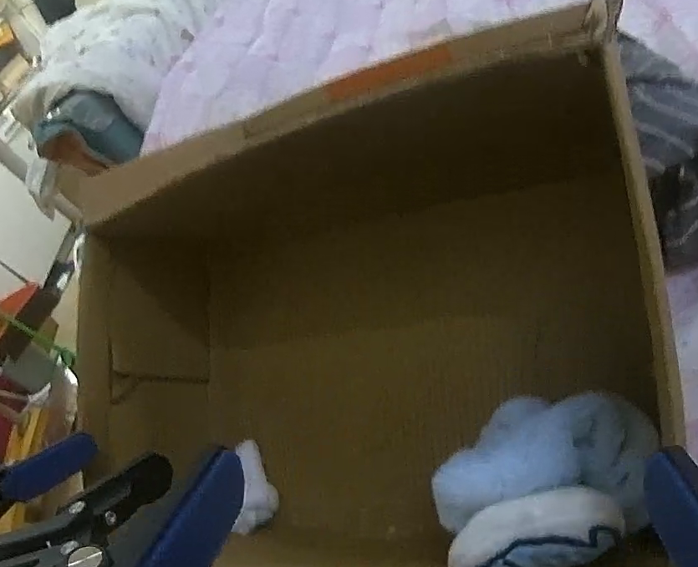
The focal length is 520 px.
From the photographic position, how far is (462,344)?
0.803ft

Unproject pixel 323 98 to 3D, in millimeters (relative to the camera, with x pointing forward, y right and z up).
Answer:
(371, -23, 138)

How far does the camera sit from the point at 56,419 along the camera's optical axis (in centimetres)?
143.4

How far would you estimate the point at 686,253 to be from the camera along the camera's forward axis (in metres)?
0.220

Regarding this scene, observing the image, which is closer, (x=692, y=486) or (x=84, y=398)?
(x=692, y=486)

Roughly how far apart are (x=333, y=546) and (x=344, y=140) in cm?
19.4

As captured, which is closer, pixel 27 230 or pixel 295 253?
pixel 295 253

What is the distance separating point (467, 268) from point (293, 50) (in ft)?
1.673

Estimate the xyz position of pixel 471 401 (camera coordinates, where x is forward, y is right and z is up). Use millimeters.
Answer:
(235, 58, -56)

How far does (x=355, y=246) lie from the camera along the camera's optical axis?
292 mm

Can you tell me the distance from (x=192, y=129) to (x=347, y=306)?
15.90 inches

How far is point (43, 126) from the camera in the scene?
20.76 inches

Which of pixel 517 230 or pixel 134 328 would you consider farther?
pixel 134 328

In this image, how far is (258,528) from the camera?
0.912 feet

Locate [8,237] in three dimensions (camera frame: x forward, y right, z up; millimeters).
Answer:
(2264, -1806, 257)

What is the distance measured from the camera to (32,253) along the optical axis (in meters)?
2.377

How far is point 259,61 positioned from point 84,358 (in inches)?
19.35

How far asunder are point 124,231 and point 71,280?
2.282 meters

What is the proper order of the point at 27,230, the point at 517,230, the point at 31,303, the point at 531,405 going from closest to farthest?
the point at 531,405
the point at 517,230
the point at 31,303
the point at 27,230

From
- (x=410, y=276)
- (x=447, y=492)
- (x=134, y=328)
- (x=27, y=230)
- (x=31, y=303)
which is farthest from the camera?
(x=27, y=230)

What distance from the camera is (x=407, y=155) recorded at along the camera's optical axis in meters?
0.213

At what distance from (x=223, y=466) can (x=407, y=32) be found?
1.864 ft

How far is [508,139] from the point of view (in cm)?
19.6
